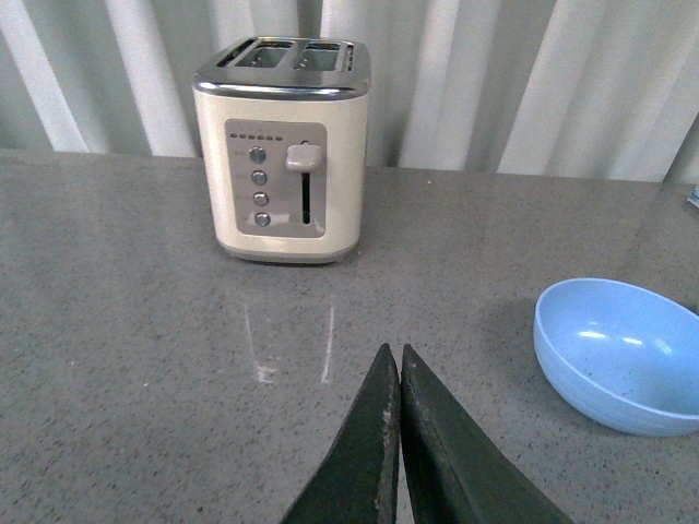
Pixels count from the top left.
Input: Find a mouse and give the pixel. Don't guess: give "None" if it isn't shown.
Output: None
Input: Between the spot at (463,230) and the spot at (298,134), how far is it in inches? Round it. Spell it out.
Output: ten inches
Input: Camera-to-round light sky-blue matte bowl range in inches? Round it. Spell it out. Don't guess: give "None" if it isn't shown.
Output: fourteen inches
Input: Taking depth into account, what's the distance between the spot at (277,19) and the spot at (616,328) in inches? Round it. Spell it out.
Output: twenty-one inches
